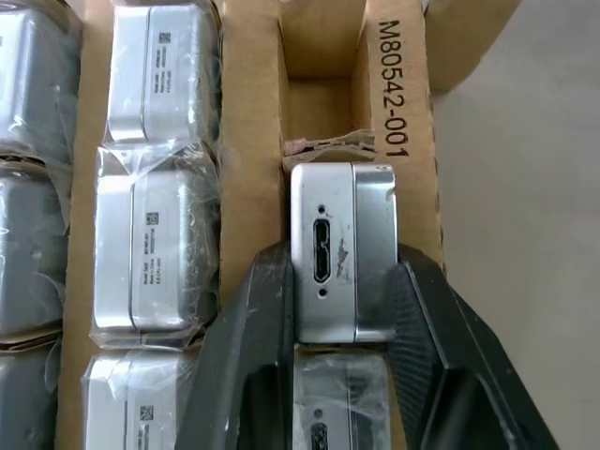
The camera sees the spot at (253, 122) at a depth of 11 cm.
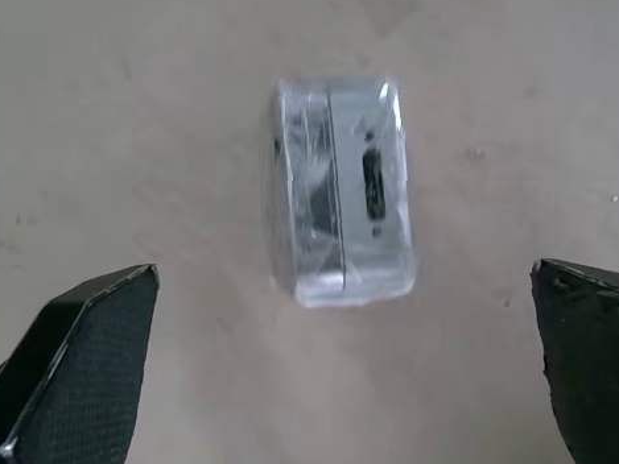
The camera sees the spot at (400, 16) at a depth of 15 cm.
